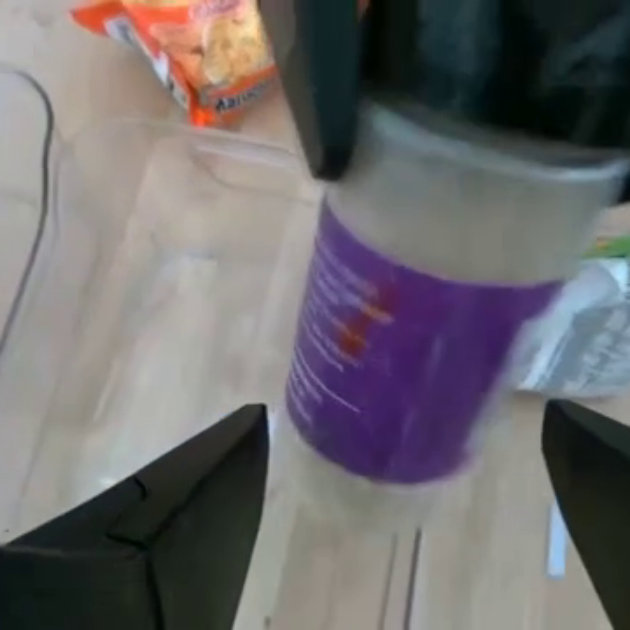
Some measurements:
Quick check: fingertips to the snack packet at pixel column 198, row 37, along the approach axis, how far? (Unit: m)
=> I'd say 0.269 m.
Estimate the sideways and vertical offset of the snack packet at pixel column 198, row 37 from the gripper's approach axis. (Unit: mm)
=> Go 99 mm to the left and 98 mm up.
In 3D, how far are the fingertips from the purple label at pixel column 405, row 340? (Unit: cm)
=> I'd put it at 2.6 cm.
